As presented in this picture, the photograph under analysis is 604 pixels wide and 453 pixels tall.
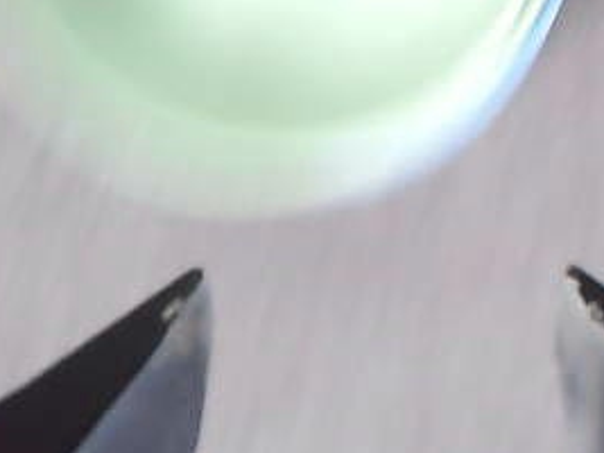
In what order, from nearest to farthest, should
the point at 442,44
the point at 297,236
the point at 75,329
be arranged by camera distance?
1. the point at 442,44
2. the point at 297,236
3. the point at 75,329

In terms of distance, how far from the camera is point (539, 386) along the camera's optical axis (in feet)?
0.927

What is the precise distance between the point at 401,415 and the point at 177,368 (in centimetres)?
19.0

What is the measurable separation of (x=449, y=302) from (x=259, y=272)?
0.058 meters

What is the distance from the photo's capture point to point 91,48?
248 mm

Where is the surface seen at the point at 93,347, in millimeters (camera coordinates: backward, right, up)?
(-109, -21, -12)

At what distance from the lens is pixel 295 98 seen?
0.847ft

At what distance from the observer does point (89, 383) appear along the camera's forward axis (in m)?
0.102

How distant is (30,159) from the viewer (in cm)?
33.6

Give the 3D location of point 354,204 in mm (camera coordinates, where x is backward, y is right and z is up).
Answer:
(-299, 15, 6)

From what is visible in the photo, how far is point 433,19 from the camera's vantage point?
273 mm

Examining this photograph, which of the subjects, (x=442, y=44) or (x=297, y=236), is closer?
(x=442, y=44)

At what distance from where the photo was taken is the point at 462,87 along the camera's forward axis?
22.9cm

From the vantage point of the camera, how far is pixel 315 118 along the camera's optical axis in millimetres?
246

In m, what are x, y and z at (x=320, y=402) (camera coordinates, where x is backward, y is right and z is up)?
(-0.306, 0.006, -0.050)

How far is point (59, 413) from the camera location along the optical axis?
96 mm

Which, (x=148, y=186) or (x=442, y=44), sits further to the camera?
(x=148, y=186)

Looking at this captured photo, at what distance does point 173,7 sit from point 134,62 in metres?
0.028

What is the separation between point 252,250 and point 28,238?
0.077 m

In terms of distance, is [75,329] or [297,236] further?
[75,329]

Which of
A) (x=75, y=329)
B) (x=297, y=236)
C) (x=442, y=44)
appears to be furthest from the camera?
(x=75, y=329)

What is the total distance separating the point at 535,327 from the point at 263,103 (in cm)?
9.8

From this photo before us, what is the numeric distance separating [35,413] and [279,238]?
21.2cm
